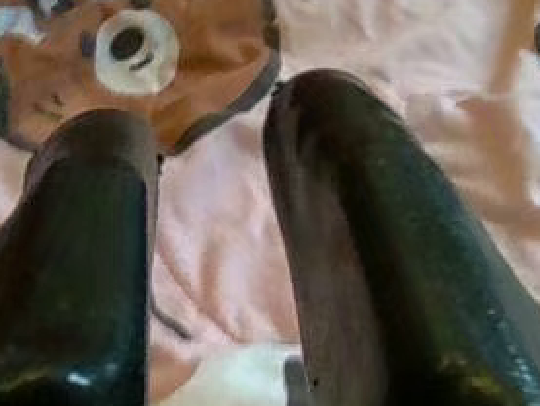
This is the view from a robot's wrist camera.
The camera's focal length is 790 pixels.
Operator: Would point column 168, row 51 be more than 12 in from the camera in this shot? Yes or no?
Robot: Yes
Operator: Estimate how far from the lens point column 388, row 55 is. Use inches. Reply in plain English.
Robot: In camera coordinates, point column 388, row 55 has a depth of 18.8 in.
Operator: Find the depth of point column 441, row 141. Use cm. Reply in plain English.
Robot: Point column 441, row 141 sits 44.3 cm from the camera.
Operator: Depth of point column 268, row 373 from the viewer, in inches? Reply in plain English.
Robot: From where the picture was taken, point column 268, row 373 is about 9.6 in away.
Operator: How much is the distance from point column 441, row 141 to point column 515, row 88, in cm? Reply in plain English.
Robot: The segment joining point column 441, row 141 and point column 515, row 88 has a length of 6.2 cm.
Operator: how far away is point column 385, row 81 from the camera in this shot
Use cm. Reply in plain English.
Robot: The camera sees point column 385, row 81 at a depth of 46.3 cm.
